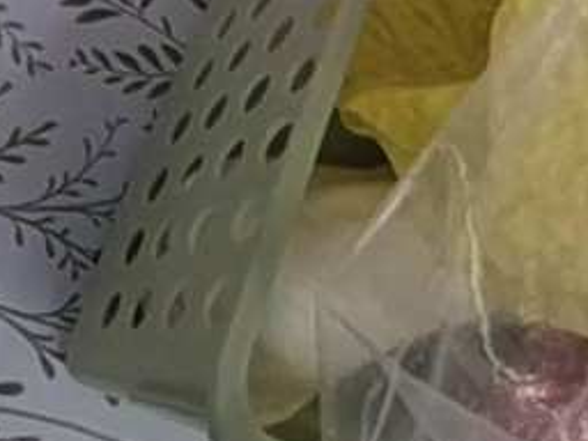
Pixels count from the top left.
Prompt: Quick one: depth of point x=168, y=283, in mm?
Response: 143 millimetres

Prompt: Quick one: depth of point x=462, y=12, in mm?
Response: 184 millimetres

Prompt: Quick one: depth of point x=304, y=171, in mm?
Response: 122 millimetres

Prompt: Quick one: depth of point x=47, y=428, in mm?
Response: 174 millimetres

Prompt: Quick one: depth of point x=200, y=283, in mm?
Response: 130 millimetres

Prompt: Quick one: depth of point x=455, y=33, in mm?
Response: 184 millimetres

Prompt: Tell me the distance between the camera and point x=12, y=253. (Unit: mm)
Response: 174 millimetres

